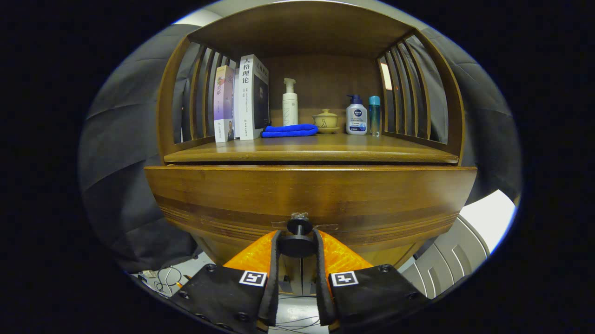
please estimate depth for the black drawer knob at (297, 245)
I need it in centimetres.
Approx. 11.5cm
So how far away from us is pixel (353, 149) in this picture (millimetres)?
Approx. 196mm
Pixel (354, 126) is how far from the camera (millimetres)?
Approx. 390mm
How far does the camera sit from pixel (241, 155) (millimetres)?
Approx. 177mm
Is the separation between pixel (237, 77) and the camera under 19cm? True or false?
False
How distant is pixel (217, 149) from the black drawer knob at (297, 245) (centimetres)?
Approx. 19.6cm
